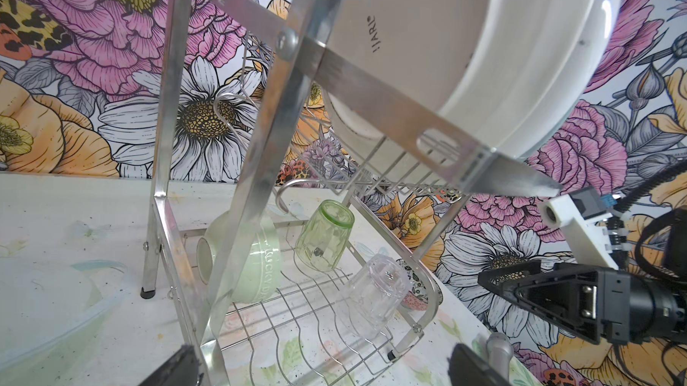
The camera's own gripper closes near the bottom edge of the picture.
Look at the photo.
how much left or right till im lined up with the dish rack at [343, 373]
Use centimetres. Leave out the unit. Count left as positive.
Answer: -2.9
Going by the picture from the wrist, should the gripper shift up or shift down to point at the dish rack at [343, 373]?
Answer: down
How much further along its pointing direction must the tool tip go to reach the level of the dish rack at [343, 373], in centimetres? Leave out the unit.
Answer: 17.5
